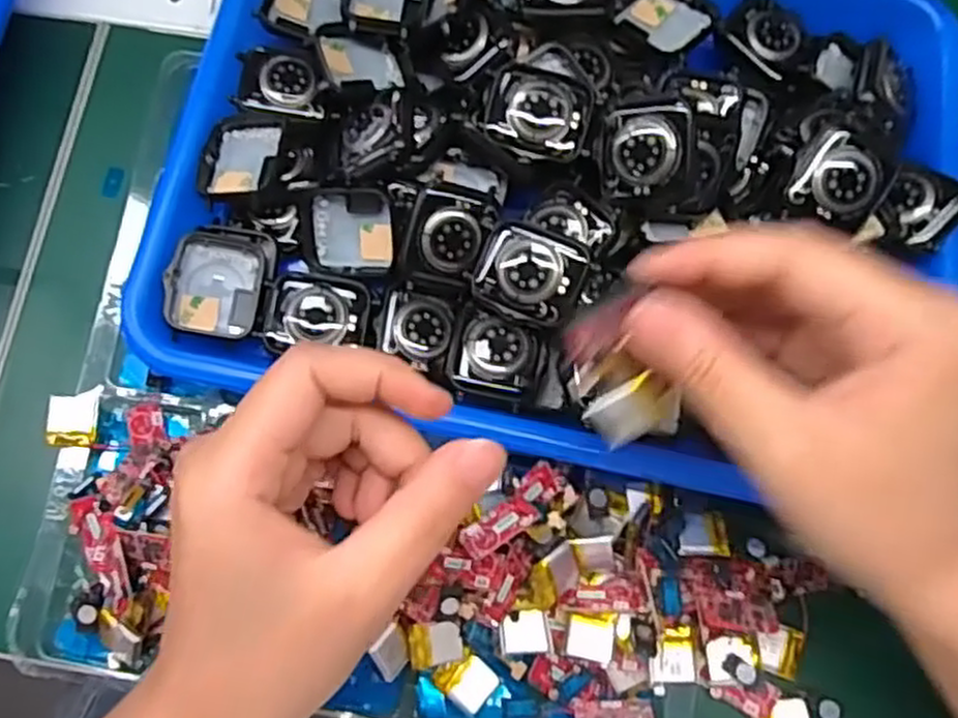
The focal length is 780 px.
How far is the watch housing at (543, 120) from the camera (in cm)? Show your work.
Opposite edges: (483, 102), (589, 129)
Actual size ≈ 4.4 cm
Apparent size = √((589 − 483)² + (129 − 102)²) = 109 px
Depth = focal length × actual size / apparent size = 780 × 4.4 / 109 = 31.5 cm
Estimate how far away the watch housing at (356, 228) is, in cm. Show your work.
Opposite edges: (351, 189), (351, 276)
Actual size ≈ 3.6 cm
Apparent size = 276 − 189 = 87 px
Depth = focal length × actual size / apparent size = 780 × 3.6 / 87 = 32.3 cm
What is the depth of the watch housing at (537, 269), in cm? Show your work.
Opposite edges: (480, 258), (580, 294)
Actual size ≈ 4.1 cm
Apparent size = √((580 − 480)² + (294 − 258)²) = 106 px
Depth = focal length × actual size / apparent size = 780 × 4.1 / 106 = 30.2 cm
